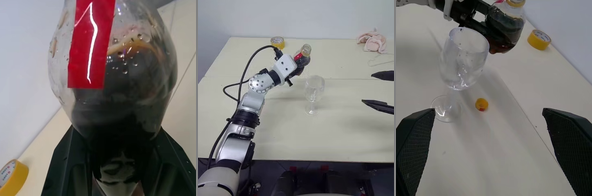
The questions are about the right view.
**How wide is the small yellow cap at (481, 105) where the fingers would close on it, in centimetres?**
3.1 centimetres

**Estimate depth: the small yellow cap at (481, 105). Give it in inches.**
14.6 inches

